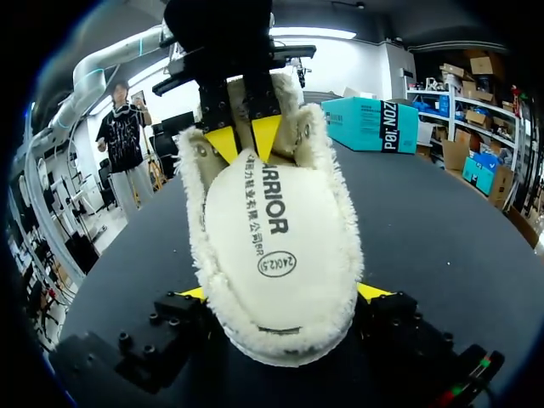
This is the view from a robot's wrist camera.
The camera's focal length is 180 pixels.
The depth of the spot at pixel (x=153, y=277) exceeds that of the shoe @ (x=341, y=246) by 5.1 centimeters.
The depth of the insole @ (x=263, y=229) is 8.1 centimeters.
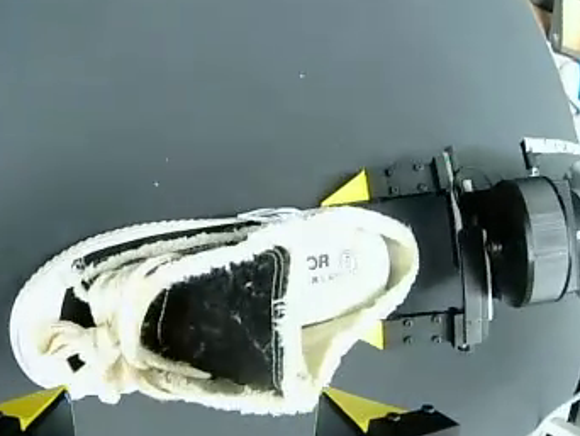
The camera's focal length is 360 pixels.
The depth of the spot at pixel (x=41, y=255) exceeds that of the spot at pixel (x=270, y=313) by 6.6 centimeters.
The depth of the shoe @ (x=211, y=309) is 14.2 centimeters.
